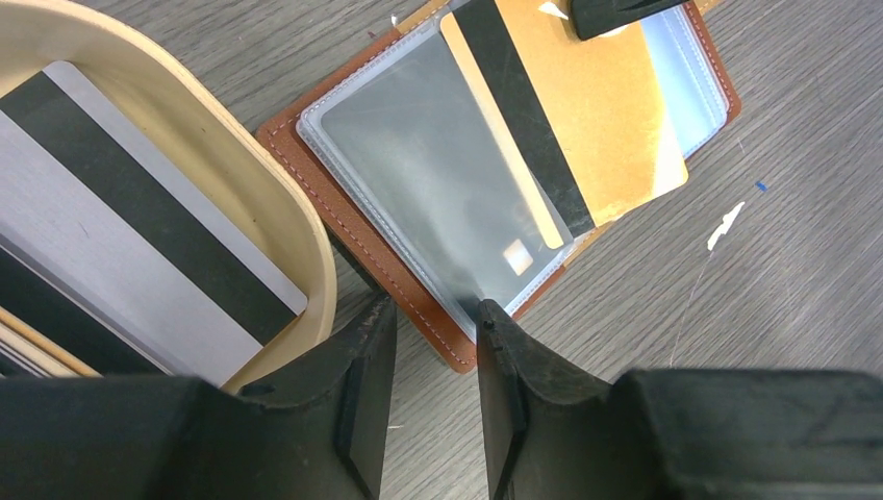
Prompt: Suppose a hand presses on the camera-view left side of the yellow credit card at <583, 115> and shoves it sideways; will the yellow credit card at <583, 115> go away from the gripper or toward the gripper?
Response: away from the gripper

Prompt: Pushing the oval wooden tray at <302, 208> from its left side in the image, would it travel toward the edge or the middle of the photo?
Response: the middle

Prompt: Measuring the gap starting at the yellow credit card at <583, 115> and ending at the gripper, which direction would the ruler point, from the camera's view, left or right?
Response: left

